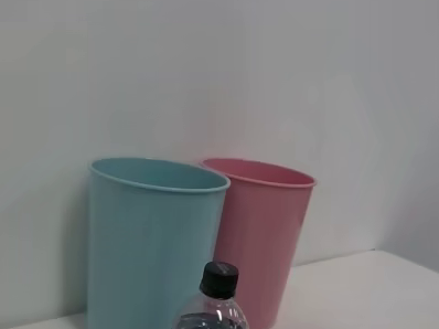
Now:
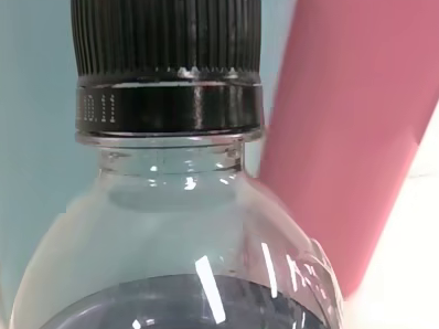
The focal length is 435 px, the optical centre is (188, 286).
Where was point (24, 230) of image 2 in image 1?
[112, 287]
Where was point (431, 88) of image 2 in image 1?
[291, 227]
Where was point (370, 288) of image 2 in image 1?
[279, 325]
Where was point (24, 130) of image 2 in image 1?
[121, 250]
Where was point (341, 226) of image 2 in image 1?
[255, 289]
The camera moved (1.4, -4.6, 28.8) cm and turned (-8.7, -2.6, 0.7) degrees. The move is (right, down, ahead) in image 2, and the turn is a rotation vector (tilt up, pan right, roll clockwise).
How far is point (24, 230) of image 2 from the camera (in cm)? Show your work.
In image 1: (112, 287)
Lens distortion: small
Without the rotation = (112, 287) rotated by (8.7, 2.6, -0.7) degrees = (131, 221)
Shift in x = 131 - 24 = 107 px
Pixels from centre = 131 - 188 = -57 px
Depth = (focal length * move right - pixels from centre * move ahead) / shift = (435 * 1.4 - (-57) * 28.8) / 107 = (609 - (-1641.6)) / 107 = 2250.6 / 107 = 21.0 cm
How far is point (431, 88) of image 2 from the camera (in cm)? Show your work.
In image 1: (291, 227)
Lens distortion: small
Without the rotation = (291, 227) rotated by (8.7, 2.6, -0.7) degrees = (315, 155)
Shift in x = 315 - 431 = -116 px
Pixels from centre = 315 - 188 = 127 px
Depth = (focal length * move right - pixels from centre * move ahead) / shift = (435 * 1.4 - 127 * 28.8) / (-116) = (609 - 3657.6) / (-116) = -3048.6 / (-116) = 26.3 cm
